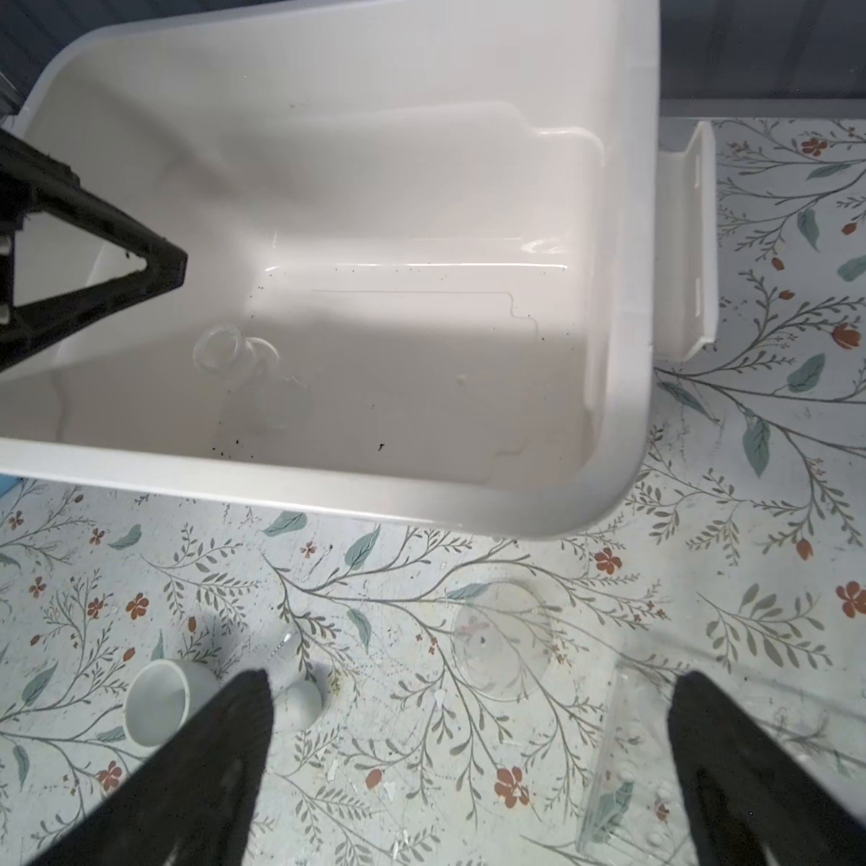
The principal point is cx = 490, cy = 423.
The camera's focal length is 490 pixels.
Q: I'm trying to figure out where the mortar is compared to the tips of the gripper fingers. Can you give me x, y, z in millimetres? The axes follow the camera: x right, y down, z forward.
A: (-187, 110, 202)
